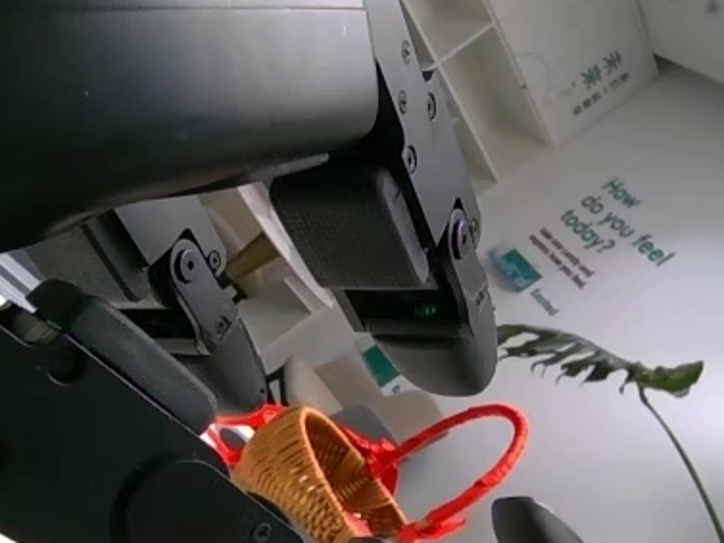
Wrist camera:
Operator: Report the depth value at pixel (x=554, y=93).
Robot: approx. 4.152 m
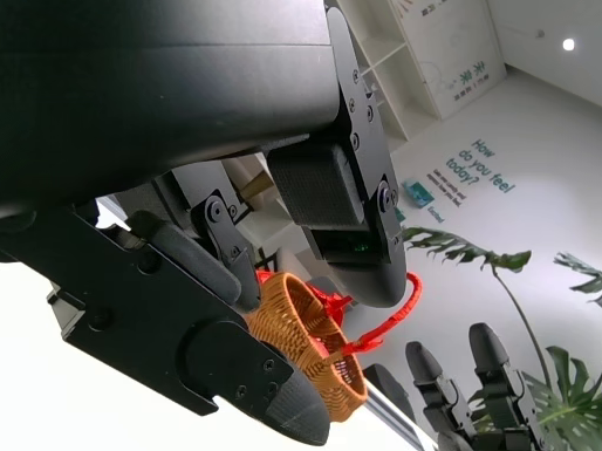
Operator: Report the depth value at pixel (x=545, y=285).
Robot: approx. 2.776 m
